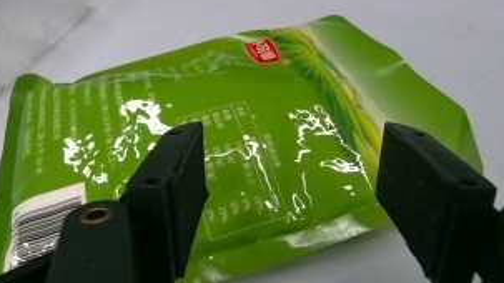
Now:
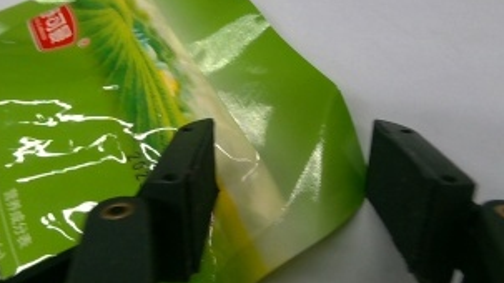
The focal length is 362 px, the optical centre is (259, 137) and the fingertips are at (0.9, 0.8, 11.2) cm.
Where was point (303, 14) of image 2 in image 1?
[430, 66]
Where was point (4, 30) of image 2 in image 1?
[229, 49]
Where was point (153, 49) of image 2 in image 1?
[334, 71]
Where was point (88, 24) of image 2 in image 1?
[287, 51]
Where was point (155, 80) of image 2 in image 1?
[340, 89]
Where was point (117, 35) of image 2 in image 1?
[309, 60]
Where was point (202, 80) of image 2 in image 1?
[366, 94]
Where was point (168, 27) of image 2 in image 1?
[339, 61]
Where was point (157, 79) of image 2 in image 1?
[341, 88]
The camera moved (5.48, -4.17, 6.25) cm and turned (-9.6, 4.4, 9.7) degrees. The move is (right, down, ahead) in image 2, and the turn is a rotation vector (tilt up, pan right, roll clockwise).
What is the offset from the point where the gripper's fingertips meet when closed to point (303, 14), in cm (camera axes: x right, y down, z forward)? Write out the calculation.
Match in image 1: (430, 66)
Lens distortion: small
With the camera's turn undone = (430, 66) rotated by (9.6, -4.4, -9.7) degrees = (386, -23)
Disparity in x = 386 − 303 = 83 px
Pixels from centre = 386 − 259 = 127 px
Depth = (focal length × move right − pixels from centre × move ahead) / disparity = (362 × 5.48 − 127 × 6.25) / 83 = (1983.76 − 793.75) / 83 = 1190.01 / 83 = 14.3 cm
Right of the camera = (x − centre x) × depth / focal length = (303 − 259) × 14.3 / 362 = 1.7 cm
Down from the camera = (y − centre y) × depth / focal length = (14 − 137) × 14.3 / 362 = -4.9 cm
From the fingertips = (right, down, depth) − fingertips = (1.7, -4.9, 14.3) − (0.9, 0.8, 11.2) = (0.8, -5.7, 3.1) cm
Between the fingers? no
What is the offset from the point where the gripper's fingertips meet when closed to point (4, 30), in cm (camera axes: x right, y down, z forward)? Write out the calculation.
Match in image 1: (229, 49)
Lens distortion: small
With the camera's turn undone = (229, 49) rotated by (9.6, -4.4, -9.7) degrees = (178, -10)
Disparity in x = 178 − 4 = 174 px
Pixels from centre = 178 − 259 = -81 px
Depth = (focal length × move right − pixels from centre × move ahead) / disparity = (362 × 5.48 − (-81) × 6.25) / 174 = (1983.76 − (-506.25)) / 174 = 2490.01 / 174 = 14.3 cm
Right of the camera = (x − centre x) × depth / focal length = (4 − 259) × 14.3 / 362 = -10.1 cm
Down from the camera = (y − centre y) × depth / focal length = (30 − 137) × 14.3 / 362 = -4.2 cm
From the fingertips = (right, down, depth) − fingertips = (-10.1, -4.2, 14.3) − (0.9, 0.8, 11.2) = (-11.0, -5.0, 3.1) cm
Between the fingers? no
